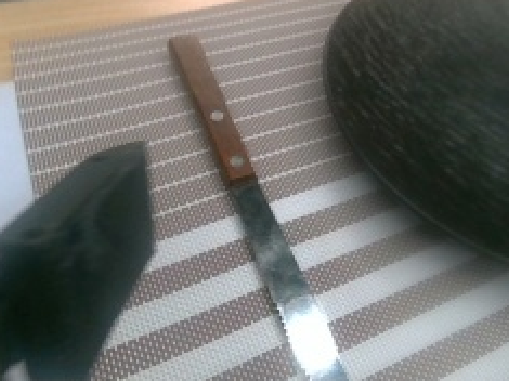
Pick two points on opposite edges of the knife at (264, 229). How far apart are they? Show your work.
True size ≈ 1.5 cm
Opposite edges: (245, 238), (279, 224)
Size in pixels = √((279 - 245)² + (238 - 224)²) = 37 px
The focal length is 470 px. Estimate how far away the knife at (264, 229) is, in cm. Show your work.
Depth = focal length · true size / size in pixels = 470 · 1.5 / 37 = 19.1 cm
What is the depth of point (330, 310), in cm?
17.7
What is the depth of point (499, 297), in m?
0.19
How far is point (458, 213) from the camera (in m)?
0.19
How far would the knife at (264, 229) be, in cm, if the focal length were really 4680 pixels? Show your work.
Depth = focal length · true size / size in pixels = 4680 · 1.5 / 37 = 189.7 cm
